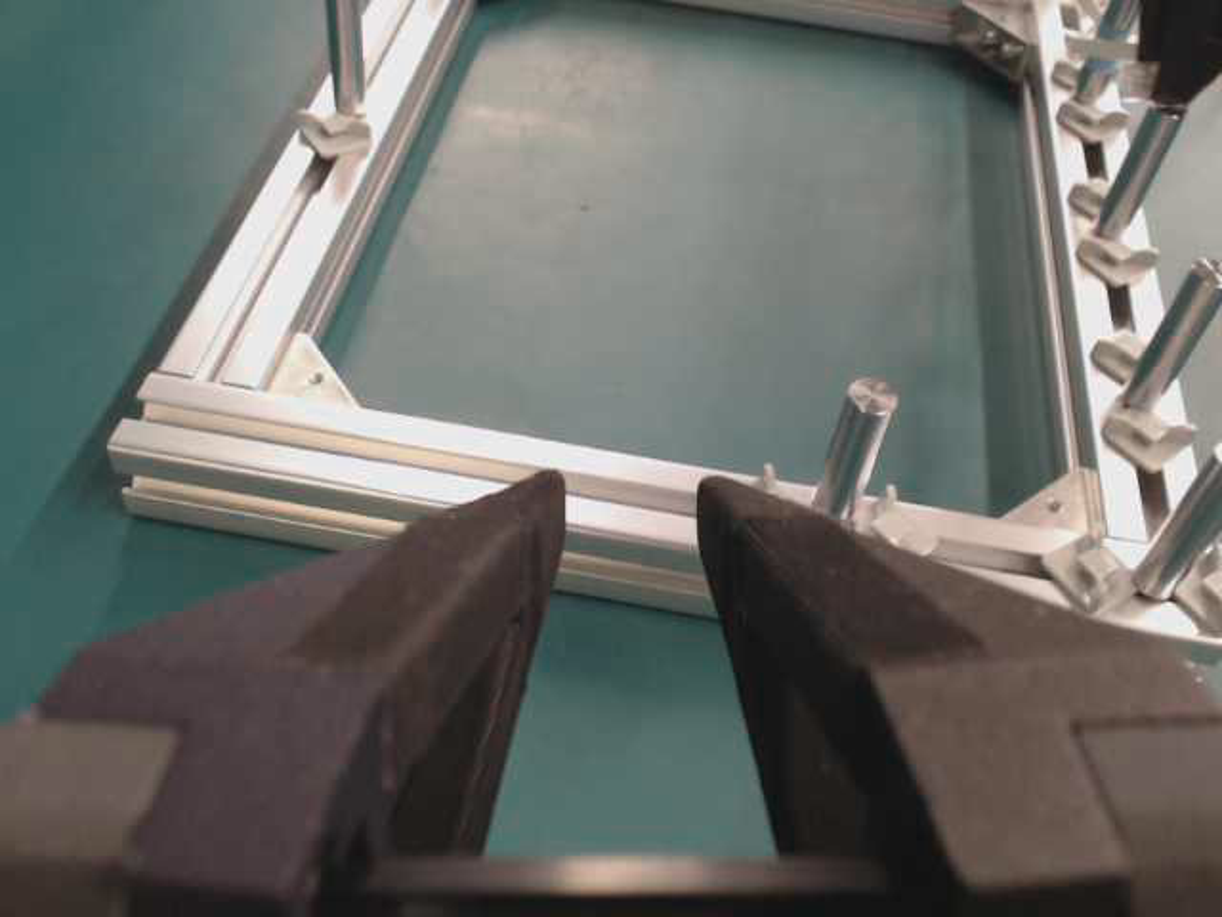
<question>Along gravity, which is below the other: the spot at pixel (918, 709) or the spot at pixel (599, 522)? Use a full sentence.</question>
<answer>The one that's lower is the spot at pixel (599, 522).</answer>
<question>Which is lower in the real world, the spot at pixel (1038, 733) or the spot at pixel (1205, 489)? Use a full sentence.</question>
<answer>The one that's lower is the spot at pixel (1205, 489).</answer>
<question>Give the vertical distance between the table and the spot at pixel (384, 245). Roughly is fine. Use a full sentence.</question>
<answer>Relative to the table, the height of the spot at pixel (384, 245) is 0cm.</answer>
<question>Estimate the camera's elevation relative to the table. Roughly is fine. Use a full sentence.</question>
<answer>The camera is 29cm above the table.</answer>
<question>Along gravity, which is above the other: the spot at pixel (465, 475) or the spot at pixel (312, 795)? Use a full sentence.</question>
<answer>Of the spot at pixel (465, 475) and the spot at pixel (312, 795), the spot at pixel (312, 795) is higher.</answer>
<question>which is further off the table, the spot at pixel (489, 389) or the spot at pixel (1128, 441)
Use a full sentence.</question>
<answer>The one that's higher is the spot at pixel (1128, 441).</answer>
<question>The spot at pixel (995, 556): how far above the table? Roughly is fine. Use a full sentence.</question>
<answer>The spot at pixel (995, 556) is 2cm above the table.</answer>
